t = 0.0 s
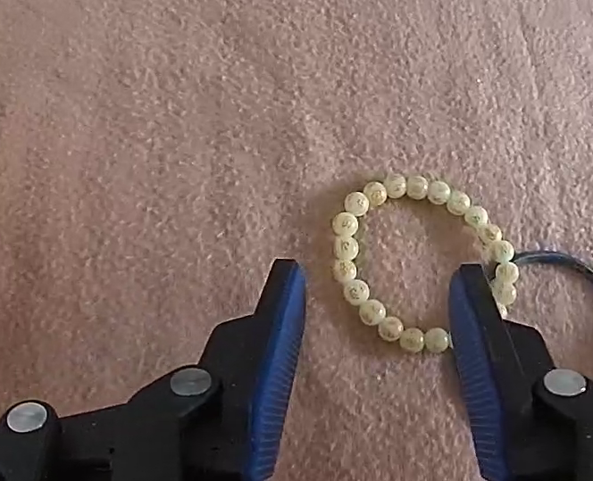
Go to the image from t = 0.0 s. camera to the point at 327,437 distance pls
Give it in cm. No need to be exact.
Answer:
Approximately 16 centimeters.
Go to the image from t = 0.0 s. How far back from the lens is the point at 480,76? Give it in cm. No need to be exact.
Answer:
Approximately 20 centimeters.
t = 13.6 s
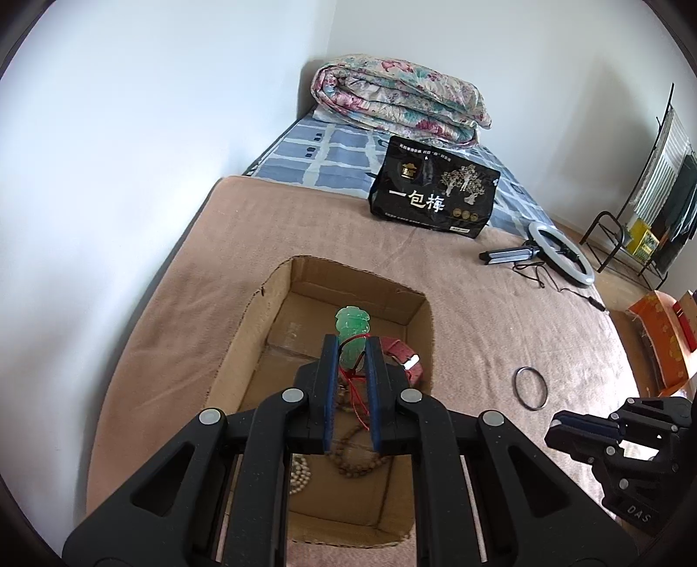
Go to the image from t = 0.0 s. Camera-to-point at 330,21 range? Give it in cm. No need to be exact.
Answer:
Approximately 20 centimeters.
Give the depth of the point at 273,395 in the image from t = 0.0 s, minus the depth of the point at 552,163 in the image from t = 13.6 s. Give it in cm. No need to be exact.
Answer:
-127 centimeters.
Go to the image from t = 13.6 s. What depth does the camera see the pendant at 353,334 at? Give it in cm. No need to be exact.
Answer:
Approximately 12 centimeters.
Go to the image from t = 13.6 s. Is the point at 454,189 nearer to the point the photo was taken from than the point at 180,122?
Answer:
No.
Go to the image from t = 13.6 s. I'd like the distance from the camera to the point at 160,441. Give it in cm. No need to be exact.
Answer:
Approximately 17 centimeters.
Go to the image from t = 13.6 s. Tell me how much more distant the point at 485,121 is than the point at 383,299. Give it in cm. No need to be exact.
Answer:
Approximately 56 centimeters.
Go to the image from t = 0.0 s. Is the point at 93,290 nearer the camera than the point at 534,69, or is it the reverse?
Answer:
The point at 93,290.
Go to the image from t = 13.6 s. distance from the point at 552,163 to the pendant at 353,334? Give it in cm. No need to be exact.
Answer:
Approximately 205 centimeters.
